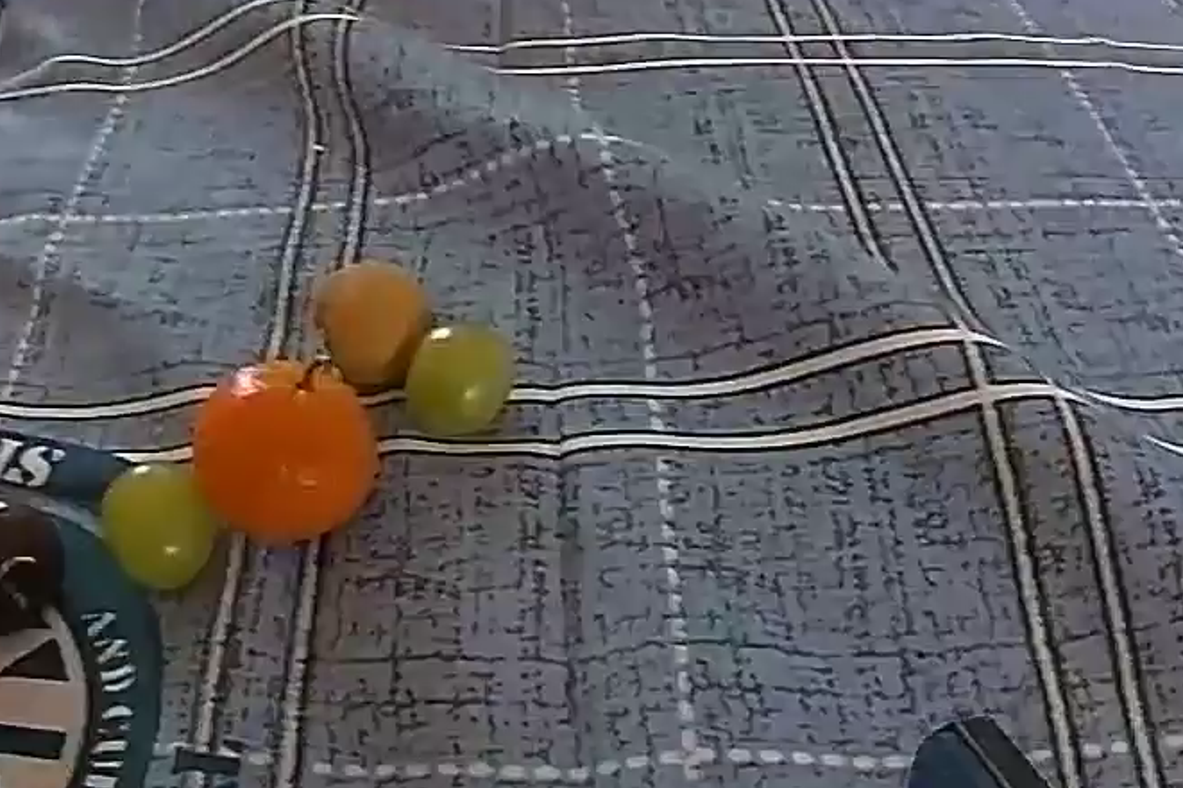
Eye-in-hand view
For a person facing the camera, which one is on their left, the green grape seen at (153, 520) or the brown fruit seen at (373, 310)?
Answer:
The brown fruit
Would pulling the green grape seen at (153, 520) to the left bring it closer to the centre of the photo?
Answer:
No
If this photo were placed immediately to the left of another photo, would the brown fruit seen at (373, 310) be closer to the join than to this photo's outer edge?
Answer:
No
